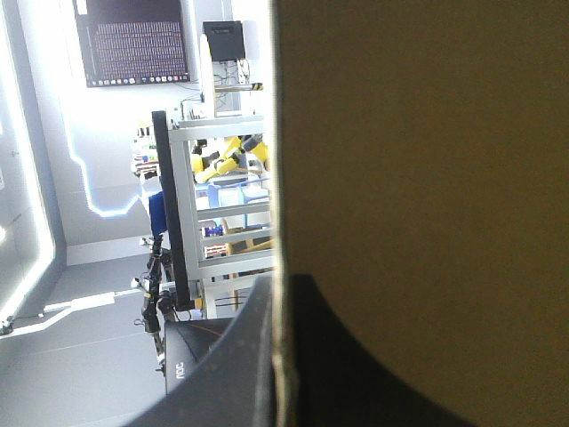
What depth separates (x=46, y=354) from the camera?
373.2 cm

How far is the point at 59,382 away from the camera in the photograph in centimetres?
343.6

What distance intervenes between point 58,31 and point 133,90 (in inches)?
37.55

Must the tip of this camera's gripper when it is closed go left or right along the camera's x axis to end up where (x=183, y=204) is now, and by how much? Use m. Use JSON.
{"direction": "left", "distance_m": 0.396}

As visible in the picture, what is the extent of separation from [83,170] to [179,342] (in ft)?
13.468

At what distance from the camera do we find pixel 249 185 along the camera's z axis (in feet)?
14.868

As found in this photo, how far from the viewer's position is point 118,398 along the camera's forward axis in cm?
327.1

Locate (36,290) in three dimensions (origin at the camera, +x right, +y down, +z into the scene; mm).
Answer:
(-2554, 1033, 4635)

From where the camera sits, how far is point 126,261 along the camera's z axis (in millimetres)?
5238

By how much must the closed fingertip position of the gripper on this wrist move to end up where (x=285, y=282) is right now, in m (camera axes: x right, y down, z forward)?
(0.000, -0.009, -0.010)

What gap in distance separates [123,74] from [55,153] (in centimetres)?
119.2

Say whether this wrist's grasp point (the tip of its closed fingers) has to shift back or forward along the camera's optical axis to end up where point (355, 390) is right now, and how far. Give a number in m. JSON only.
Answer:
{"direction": "back", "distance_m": 0.054}

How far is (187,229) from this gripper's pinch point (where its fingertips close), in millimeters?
1737

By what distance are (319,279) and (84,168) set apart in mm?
5576

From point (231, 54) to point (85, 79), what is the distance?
5.472 feet

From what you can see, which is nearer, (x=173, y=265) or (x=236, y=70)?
(x=173, y=265)

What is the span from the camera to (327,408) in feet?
0.202

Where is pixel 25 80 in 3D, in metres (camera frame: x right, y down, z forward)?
(-2.717, -1.183, 4.726)

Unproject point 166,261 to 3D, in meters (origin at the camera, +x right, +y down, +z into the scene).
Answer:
(-0.562, 0.343, 2.169)

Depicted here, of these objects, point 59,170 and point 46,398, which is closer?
point 46,398

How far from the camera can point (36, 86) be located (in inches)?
192.13

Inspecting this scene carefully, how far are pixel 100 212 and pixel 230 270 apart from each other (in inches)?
155.92

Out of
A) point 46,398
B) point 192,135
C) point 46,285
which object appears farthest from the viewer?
point 46,285

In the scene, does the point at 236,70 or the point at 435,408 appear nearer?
the point at 435,408

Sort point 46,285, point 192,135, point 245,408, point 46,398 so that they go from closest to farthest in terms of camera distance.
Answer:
point 245,408, point 192,135, point 46,398, point 46,285

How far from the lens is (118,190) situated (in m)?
5.347

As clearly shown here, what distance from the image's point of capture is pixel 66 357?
3.687 m
